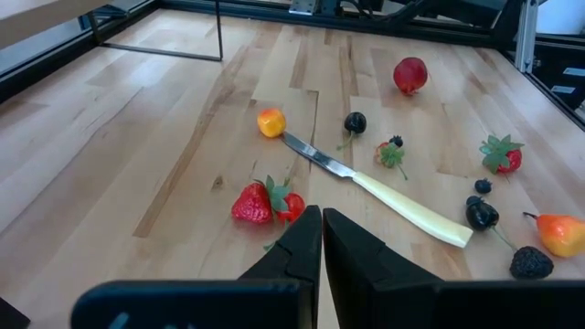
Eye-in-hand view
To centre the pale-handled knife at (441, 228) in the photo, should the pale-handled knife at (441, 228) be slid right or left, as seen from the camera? left
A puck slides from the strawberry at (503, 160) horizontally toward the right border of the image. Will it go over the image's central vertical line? no
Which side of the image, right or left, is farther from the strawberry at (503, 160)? left
